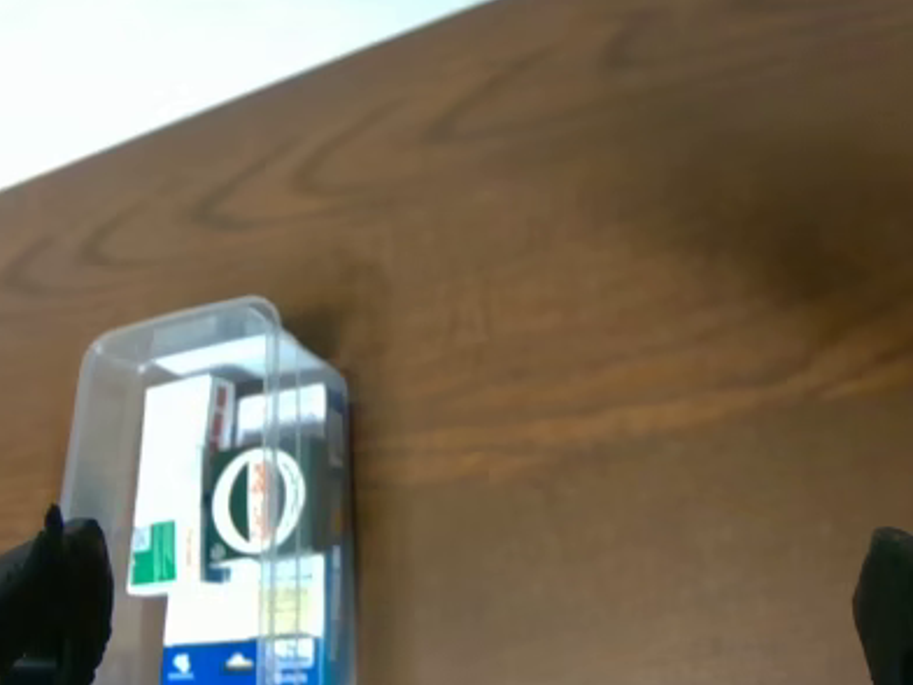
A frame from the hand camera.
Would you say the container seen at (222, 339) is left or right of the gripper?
It's left for the container seen at (222, 339).

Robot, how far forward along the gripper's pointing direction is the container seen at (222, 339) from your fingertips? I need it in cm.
About 31.6 cm, forward only.

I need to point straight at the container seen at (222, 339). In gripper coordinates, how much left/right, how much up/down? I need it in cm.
The gripper should go 15.2 cm to the left and 12.5 cm down.

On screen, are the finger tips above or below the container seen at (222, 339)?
In the photo, the finger tips are below the container seen at (222, 339).

